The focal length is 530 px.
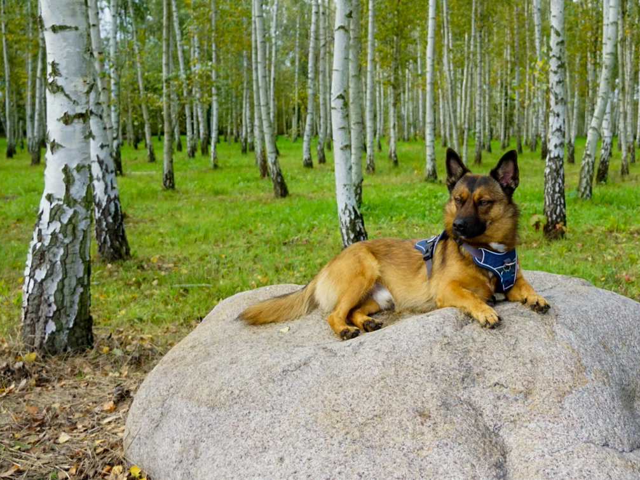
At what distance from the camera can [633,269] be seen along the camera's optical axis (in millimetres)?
7607

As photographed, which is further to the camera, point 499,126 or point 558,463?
point 499,126

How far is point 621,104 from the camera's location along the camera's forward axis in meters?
21.4

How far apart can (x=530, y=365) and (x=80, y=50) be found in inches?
196

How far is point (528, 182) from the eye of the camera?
1741cm

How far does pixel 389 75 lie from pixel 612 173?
1036 centimetres

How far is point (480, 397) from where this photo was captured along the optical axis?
10.3ft

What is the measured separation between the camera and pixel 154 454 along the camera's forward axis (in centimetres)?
358

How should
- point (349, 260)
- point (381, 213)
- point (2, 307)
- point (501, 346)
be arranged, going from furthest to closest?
point (381, 213)
point (2, 307)
point (349, 260)
point (501, 346)

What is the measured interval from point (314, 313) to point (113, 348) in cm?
240

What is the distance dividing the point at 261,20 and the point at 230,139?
3137cm

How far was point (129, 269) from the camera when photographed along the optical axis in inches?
340

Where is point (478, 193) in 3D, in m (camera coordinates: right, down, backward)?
(1.24, -0.36, -4.19)

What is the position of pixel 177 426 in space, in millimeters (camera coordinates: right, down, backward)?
(-952, 1249, -3579)

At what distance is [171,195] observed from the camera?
51.3 feet

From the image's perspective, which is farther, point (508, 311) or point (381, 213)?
point (381, 213)

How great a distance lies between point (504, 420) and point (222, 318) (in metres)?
2.96

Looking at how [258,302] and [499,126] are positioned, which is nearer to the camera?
[258,302]

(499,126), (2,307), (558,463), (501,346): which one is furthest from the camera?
(499,126)

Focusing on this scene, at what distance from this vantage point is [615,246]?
29.4ft

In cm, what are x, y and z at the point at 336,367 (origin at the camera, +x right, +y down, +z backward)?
(11, 83, -350)

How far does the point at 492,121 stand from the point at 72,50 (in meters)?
63.2

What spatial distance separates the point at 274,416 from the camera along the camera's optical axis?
3.25 metres
